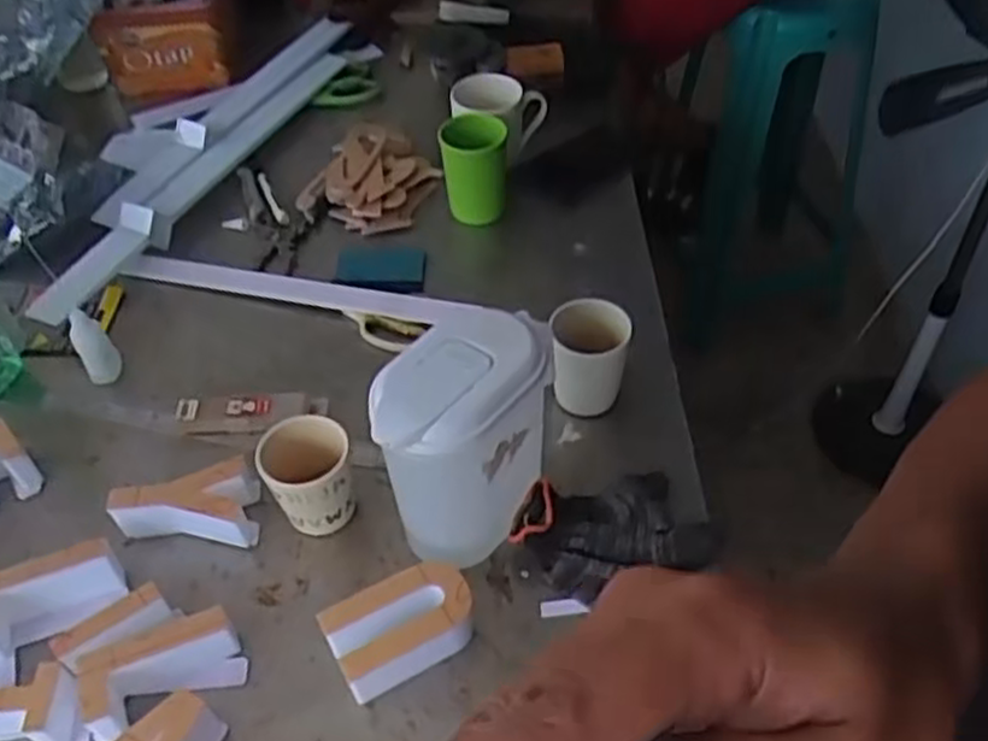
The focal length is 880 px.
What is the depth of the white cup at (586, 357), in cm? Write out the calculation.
Endpoints: (589, 297), (589, 418)
Real size: about 11.3 cm
Size in the image = 418 - 297 = 121 px
Distance = focal length * real size / size in the image = 880 * 11.3 / 121 = 82.2 cm
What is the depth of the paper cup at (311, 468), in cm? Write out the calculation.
Endpoints: (307, 414), (307, 535)
Real size: about 10.4 cm
Size in the image = 535 - 414 = 121 px
Distance = focal length * real size / size in the image = 880 * 10.4 / 121 = 75.6 cm
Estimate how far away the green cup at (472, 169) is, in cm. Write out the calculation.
Endpoints: (473, 113), (468, 226)
Real size: about 12.8 cm
Size in the image = sqrt((473 - 468)^2 + (226 - 113)^2) = 113 px
Distance = focal length * real size / size in the image = 880 * 12.8 / 113 = 99.7 cm
